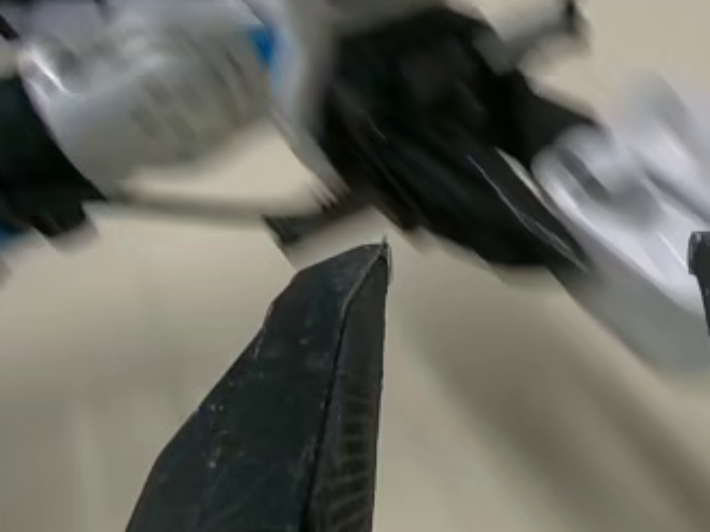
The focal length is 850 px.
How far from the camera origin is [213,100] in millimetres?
293

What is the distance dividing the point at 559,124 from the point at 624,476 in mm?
167

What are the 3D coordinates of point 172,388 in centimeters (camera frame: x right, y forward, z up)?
(-8.1, 40.6, -5.4)

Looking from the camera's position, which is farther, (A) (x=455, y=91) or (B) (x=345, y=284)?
(A) (x=455, y=91)

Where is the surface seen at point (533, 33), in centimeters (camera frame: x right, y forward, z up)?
(5.2, 23.9, 6.8)

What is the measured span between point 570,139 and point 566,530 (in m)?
0.169

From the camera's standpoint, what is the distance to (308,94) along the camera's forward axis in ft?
0.813

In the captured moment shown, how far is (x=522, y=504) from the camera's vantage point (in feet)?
1.059

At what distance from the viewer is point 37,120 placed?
11.61 inches

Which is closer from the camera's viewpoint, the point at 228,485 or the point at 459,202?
the point at 228,485

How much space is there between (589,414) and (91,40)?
0.235m

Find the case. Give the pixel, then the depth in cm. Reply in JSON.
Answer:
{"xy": [667, 213], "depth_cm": 16.0}

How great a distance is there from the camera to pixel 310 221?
0.864 ft

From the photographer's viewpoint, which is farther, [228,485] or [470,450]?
[470,450]

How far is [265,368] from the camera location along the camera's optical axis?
74 millimetres

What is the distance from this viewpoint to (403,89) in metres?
0.220

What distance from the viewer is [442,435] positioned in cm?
35.3

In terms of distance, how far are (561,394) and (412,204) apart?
16.8 cm
